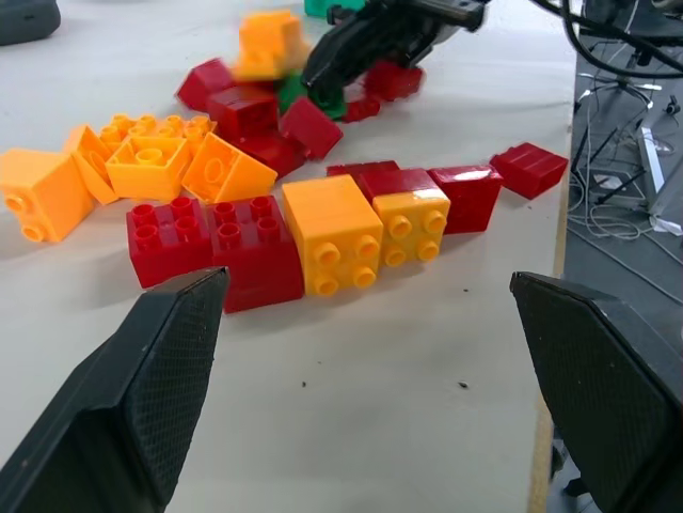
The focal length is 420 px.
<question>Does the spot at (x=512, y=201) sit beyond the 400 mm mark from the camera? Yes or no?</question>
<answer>no</answer>
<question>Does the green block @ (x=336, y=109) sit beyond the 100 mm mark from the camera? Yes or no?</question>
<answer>yes</answer>
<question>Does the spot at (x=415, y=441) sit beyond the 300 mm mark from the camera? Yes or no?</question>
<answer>no</answer>
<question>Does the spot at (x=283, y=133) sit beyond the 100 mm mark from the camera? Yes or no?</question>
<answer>yes</answer>
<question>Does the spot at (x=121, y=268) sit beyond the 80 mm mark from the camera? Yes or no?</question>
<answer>yes</answer>
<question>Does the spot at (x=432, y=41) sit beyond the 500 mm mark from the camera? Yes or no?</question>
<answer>no</answer>
